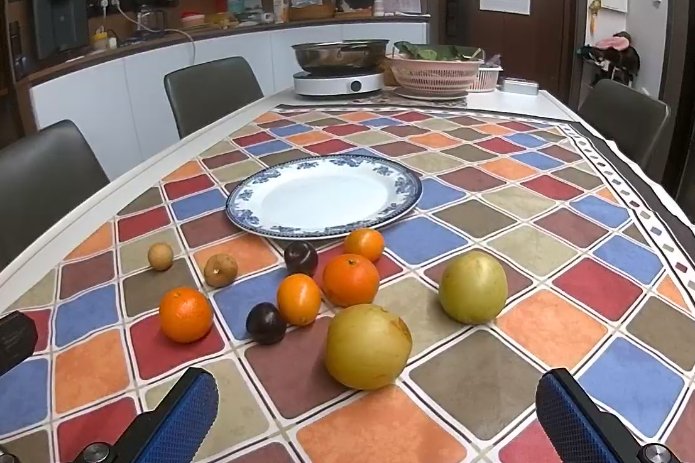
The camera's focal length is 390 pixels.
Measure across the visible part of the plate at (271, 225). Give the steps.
Actual span ≈ 21.5 cm
Edge pixels: (226, 212), (422, 185)
Span in pixels = √((422 − 226)² + (212 − 185)²) = 198 px
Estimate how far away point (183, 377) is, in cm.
9.6
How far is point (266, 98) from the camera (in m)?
1.001
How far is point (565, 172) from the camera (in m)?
0.513
